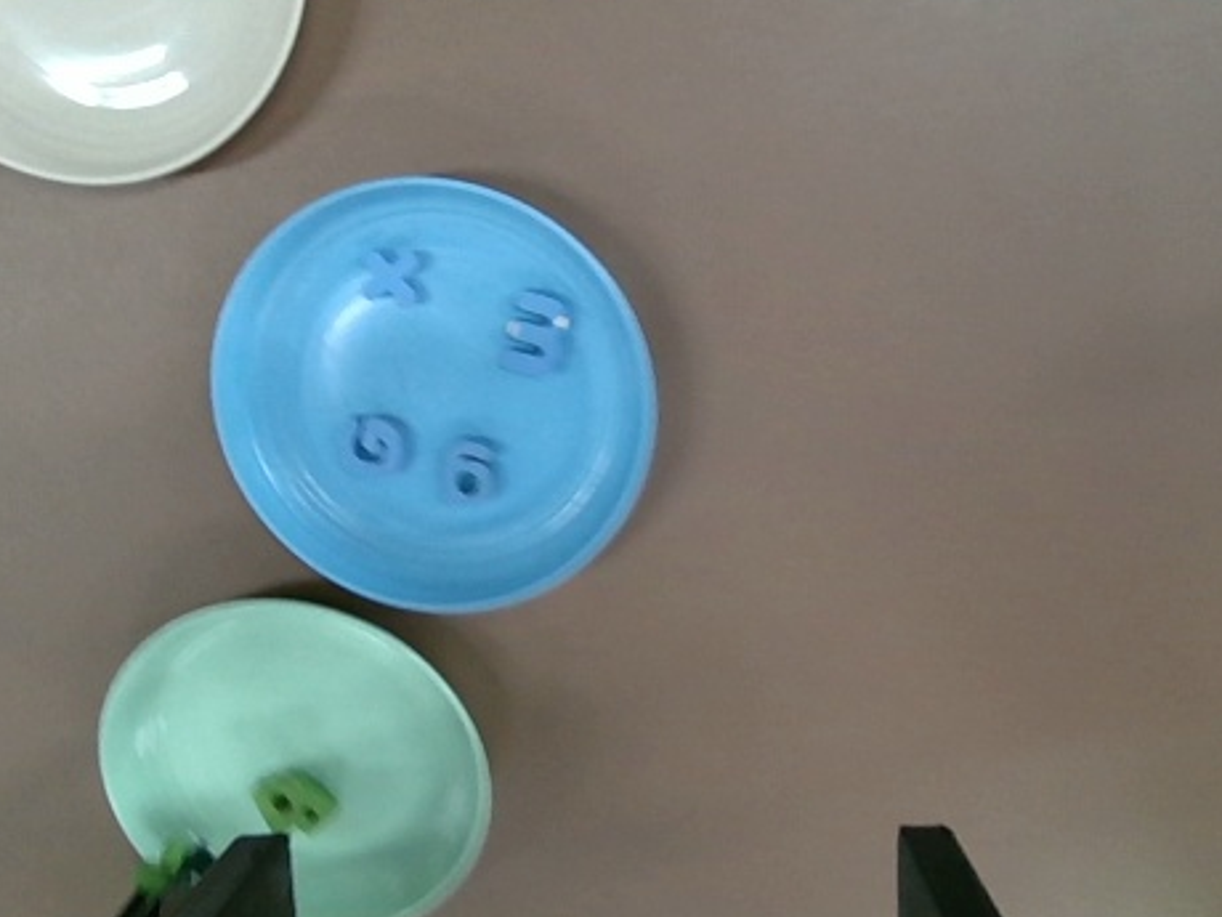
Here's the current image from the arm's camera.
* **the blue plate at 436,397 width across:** 7.8in
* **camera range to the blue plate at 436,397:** 18.8in
